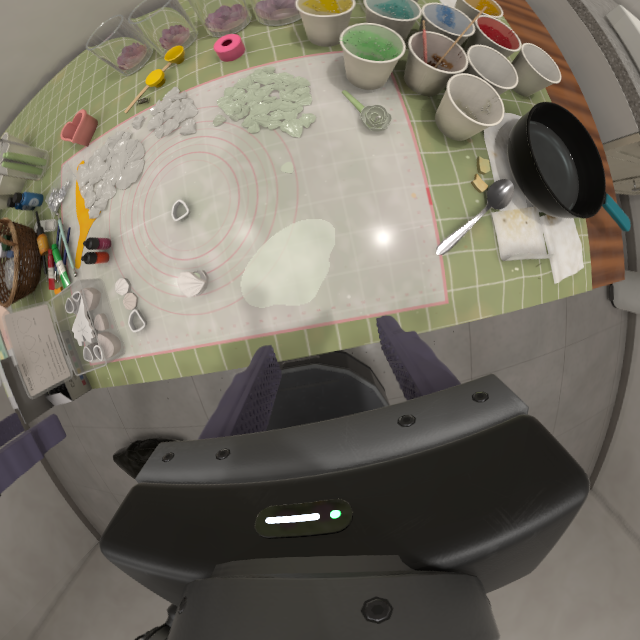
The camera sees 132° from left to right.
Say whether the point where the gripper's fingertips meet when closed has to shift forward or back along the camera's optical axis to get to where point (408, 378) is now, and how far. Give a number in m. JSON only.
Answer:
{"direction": "back", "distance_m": 0.077}

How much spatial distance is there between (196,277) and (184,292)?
0.088 ft

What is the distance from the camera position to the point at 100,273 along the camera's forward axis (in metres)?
0.368

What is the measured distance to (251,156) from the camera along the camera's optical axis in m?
0.326

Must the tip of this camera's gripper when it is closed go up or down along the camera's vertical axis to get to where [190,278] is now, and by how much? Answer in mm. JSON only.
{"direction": "up", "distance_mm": 73}

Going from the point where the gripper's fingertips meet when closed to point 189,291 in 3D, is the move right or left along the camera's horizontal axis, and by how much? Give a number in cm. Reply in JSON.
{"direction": "left", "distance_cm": 17.9}

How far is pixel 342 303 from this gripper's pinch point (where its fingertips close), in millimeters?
184

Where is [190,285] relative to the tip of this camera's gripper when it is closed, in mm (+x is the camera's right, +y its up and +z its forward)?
(-176, 64, 154)

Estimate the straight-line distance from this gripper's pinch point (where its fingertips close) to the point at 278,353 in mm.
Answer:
208

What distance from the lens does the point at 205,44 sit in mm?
278

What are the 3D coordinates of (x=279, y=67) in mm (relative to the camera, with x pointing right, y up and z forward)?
(-61, 379, 292)

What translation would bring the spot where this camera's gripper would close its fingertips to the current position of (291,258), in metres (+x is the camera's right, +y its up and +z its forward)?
(-0.042, 0.098, 0.167)

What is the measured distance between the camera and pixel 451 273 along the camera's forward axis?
34.8 centimetres

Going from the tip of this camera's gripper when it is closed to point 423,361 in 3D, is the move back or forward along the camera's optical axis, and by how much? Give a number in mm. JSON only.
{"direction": "back", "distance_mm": 76}

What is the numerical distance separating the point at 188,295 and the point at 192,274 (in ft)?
0.094

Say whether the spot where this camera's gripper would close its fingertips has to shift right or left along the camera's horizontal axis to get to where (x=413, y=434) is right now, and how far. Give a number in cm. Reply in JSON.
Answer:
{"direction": "right", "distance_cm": 1.7}

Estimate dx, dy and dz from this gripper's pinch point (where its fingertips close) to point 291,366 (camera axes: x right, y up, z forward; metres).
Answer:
(-0.103, -0.141, 0.756)

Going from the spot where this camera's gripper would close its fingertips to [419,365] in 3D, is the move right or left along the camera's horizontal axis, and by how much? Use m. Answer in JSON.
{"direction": "right", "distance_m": 0.035}

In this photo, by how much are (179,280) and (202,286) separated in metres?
0.036

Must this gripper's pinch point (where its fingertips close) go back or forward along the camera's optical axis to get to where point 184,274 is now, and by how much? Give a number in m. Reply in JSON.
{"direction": "forward", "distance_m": 0.152}
